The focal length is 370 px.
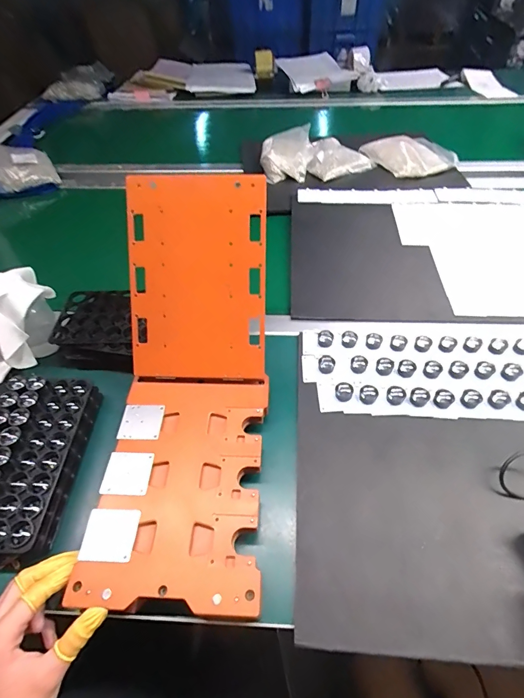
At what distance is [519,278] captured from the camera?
2.051 ft

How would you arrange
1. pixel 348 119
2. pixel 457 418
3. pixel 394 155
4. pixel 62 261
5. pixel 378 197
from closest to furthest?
pixel 457 418 → pixel 378 197 → pixel 394 155 → pixel 62 261 → pixel 348 119

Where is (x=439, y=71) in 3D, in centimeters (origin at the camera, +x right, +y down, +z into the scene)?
(60.4, -94.2, 125.3)

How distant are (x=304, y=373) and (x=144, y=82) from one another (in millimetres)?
1163

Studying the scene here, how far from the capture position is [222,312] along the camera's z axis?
1.428 ft

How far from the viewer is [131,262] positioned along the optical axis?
1.420ft

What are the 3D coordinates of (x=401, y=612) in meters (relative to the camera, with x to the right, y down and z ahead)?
(0.127, 0.239, 0.334)

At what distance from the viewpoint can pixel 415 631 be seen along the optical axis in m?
0.324

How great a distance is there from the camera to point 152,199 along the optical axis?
420 mm

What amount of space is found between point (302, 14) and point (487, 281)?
2.262 meters

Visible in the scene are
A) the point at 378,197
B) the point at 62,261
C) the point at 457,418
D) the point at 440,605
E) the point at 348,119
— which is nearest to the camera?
the point at 440,605

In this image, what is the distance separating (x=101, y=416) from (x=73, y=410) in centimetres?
5.1

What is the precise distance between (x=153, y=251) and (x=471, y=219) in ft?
2.019

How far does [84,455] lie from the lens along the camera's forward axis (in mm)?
442

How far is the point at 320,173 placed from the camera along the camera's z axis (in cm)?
82.4

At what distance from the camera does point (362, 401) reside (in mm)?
463

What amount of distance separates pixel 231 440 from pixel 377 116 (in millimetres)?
1232

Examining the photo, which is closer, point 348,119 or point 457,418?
point 457,418

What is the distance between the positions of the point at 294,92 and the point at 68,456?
4.154ft

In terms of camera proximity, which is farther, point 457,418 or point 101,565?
point 457,418

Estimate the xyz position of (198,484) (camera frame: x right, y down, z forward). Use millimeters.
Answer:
(-66, 141, 384)

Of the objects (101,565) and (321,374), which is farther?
(321,374)

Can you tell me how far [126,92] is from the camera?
116.5 centimetres
